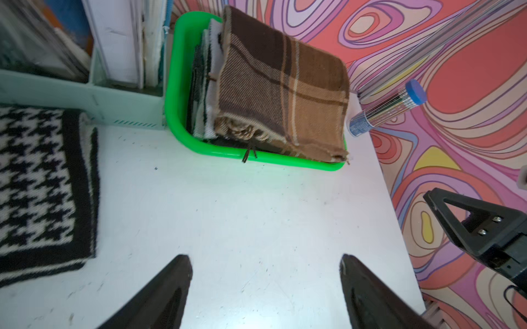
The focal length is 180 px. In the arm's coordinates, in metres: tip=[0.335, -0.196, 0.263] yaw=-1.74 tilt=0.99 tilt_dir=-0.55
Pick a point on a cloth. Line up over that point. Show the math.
Cloth: pixel (48, 139)
Where the gripper would land: (187, 254)
Error right in the picture ≈ -0.184 m
Error up in the picture ≈ 0.121 m
Picture right, in the arm's axes = (cos(yaw), sin(yaw)) = (cos(-1.74), sin(-1.74)) = (-0.168, -0.986)
Picture up, in the arm's axes = (-sin(yaw), cos(yaw)) = (0.986, -0.168)
Move = error right · picture right + error up · picture up = -0.184 · (-0.168, -0.986) + 0.121 · (0.986, -0.168) = (0.150, 0.161) m
Goal = tip + move = (0.335, -0.196) + (0.150, 0.161) = (0.485, -0.035) m
Length of the move = √(0.150² + 0.161²) = 0.220 m
Already lined up (within 0.02 m)? 0.220 ≥ 0.02, so no
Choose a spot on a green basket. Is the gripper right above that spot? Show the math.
Green basket: pixel (191, 24)
Where the gripper would land: (187, 254)
Error right in the picture ≈ -0.062 m, after correcting for the viewing angle (in raw pixels, the point is right of the landing spot)
Error up in the picture ≈ 0.351 m
Picture right, in the arm's axes = (cos(yaw), sin(yaw)) = (cos(-1.74), sin(-1.74)) = (-0.168, -0.986)
Picture up, in the arm's axes = (-sin(yaw), cos(yaw)) = (0.986, -0.168)
Move = error right · picture right + error up · picture up = -0.062 · (-0.168, -0.986) + 0.351 · (0.986, -0.168) = (0.357, 0.002) m
Goal = tip + move = (0.335, -0.196) + (0.357, 0.002) = (0.692, -0.194) m
Length of the move = √(0.357² + 0.002²) = 0.357 m
Lined up (within 0.02 m)? 0.357 ≥ 0.02, so no
